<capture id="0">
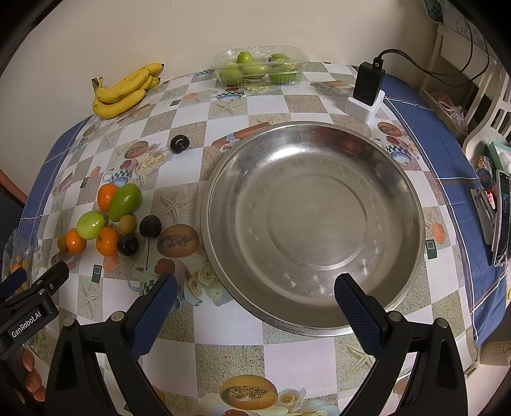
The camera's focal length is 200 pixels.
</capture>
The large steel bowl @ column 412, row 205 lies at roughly 16.5 centimetres from the camera.
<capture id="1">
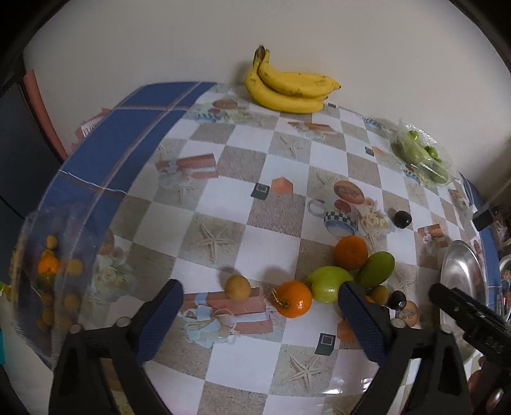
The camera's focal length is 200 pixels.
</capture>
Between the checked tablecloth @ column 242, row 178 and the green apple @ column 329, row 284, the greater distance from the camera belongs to the checked tablecloth.
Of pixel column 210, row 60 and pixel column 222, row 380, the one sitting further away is pixel column 210, row 60.
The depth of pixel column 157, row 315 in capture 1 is 7.4 centimetres.
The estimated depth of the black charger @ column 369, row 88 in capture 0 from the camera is 21.3 centimetres.
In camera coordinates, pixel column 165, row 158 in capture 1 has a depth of 26.9 centimetres.
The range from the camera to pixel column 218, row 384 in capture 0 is 13.6 centimetres.
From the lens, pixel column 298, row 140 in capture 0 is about 22.8 centimetres away.
